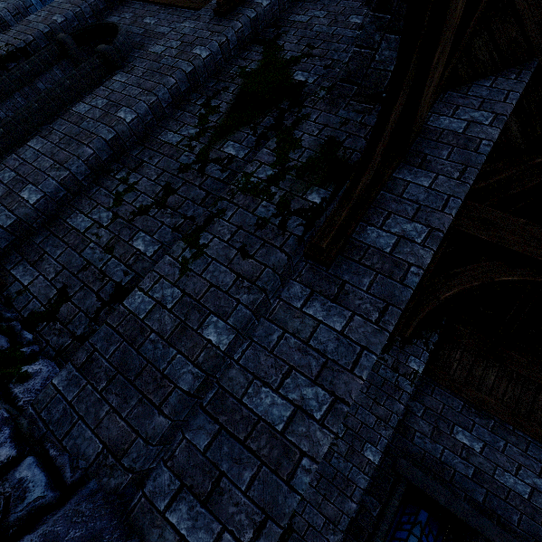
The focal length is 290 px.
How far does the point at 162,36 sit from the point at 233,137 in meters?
3.31

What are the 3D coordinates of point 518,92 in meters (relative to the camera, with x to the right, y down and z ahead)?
(2.39, -1.72, 2.81)

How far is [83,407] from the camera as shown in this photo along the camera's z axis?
204 centimetres

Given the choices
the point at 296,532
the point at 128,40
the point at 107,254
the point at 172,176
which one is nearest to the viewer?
the point at 107,254

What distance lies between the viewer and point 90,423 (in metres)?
1.98

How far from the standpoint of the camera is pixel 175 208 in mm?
3204

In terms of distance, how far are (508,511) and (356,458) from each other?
2.03 m

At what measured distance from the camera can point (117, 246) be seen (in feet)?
10.1

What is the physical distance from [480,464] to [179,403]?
458cm

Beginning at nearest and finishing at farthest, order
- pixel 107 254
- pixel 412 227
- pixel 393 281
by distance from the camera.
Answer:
pixel 393 281 < pixel 412 227 < pixel 107 254

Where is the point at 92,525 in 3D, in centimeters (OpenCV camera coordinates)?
(-102, 146, 164)

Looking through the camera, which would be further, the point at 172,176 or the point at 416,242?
the point at 172,176

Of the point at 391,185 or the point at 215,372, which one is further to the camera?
the point at 391,185

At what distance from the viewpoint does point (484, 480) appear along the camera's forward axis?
400 centimetres

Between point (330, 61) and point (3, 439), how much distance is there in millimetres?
5237

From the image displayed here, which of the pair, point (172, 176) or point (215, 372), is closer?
point (215, 372)

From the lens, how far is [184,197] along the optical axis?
326 centimetres

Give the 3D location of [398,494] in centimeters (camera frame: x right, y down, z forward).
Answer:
(177, 311, 398)

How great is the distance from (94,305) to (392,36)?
4041mm

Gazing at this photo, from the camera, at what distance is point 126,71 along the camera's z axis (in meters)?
4.22

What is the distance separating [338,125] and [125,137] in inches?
106

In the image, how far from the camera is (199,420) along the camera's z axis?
6.18ft

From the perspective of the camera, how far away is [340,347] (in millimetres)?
1962
